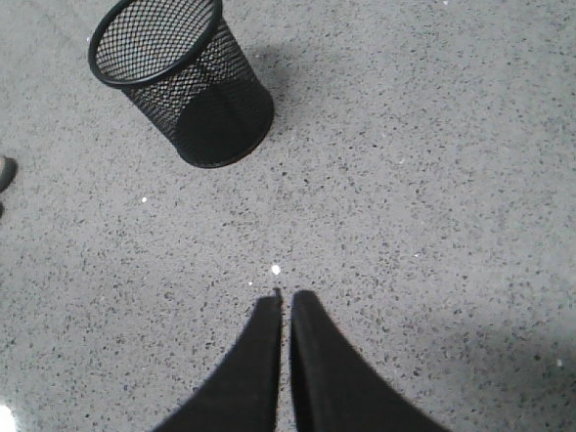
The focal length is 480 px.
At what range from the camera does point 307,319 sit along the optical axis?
0.10m

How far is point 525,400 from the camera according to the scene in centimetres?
22.0

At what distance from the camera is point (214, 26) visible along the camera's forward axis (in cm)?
26.1

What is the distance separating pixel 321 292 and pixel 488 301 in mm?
87

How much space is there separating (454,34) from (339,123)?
9.9 cm

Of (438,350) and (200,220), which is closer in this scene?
(438,350)

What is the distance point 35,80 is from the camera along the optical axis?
0.47m

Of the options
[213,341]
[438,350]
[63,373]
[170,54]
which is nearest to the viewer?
[438,350]

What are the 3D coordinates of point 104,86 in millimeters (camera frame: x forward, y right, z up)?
(430, -165, 117)

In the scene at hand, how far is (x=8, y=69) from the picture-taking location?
0.50m

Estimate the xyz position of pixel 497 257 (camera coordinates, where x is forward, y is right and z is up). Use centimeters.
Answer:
(25.1, 10.9, -2.1)

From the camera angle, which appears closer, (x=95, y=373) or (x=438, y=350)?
(x=438, y=350)

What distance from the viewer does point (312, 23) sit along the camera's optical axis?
14.86 inches

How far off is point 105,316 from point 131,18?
7.66 inches

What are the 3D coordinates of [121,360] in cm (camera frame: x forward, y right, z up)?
(29.8, -10.2, -8.8)

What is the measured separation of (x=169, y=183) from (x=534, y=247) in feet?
0.79

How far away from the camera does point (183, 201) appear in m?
0.34

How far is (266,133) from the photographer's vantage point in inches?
13.42

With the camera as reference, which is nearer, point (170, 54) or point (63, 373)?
point (63, 373)

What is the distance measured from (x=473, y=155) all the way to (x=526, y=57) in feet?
0.26

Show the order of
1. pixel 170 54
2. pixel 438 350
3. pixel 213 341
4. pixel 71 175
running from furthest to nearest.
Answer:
pixel 71 175
pixel 170 54
pixel 213 341
pixel 438 350

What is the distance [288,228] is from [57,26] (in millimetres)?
379

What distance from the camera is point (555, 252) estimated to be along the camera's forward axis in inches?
9.58
